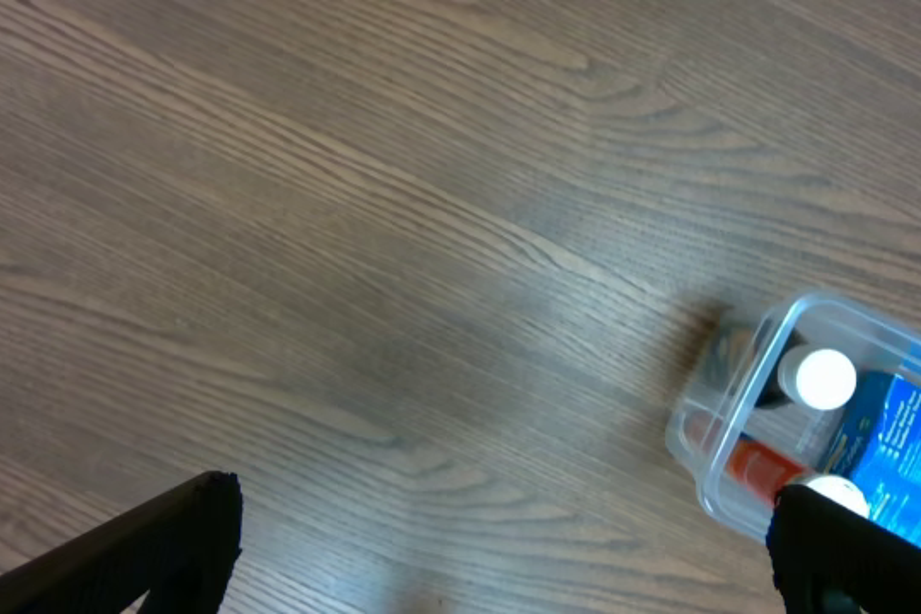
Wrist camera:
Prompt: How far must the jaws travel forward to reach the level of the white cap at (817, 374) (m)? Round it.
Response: The approach depth from the fingertips to the white cap at (817, 374) is about 0.15 m.

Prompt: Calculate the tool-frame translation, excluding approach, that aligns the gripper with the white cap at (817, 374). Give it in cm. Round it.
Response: Aligning the claw with the white cap at (817, 374) in the gripper frame takes 15 cm to the right and 7 cm down.

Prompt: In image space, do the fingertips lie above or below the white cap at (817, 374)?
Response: In the image, the fingertips are below the white cap at (817, 374).

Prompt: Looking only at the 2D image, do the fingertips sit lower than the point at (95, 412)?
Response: Yes.

